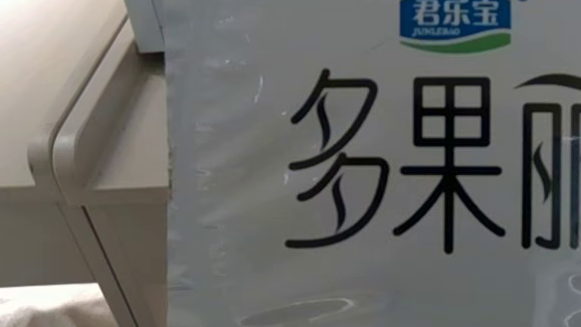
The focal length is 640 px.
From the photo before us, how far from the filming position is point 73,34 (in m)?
0.63

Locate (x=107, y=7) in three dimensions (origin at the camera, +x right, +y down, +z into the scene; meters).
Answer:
(-0.173, -0.149, 0.675)

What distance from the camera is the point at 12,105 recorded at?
0.53 m

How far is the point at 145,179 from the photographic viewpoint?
0.44m

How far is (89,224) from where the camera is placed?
1.525 feet

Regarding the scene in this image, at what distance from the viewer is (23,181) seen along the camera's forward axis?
17.77 inches

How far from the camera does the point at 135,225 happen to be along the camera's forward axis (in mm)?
456

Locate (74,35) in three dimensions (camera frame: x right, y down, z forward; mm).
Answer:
(-191, -113, 629)

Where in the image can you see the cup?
[465,158]

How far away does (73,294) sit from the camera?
73.9 centimetres

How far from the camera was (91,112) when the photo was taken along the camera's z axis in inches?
18.35
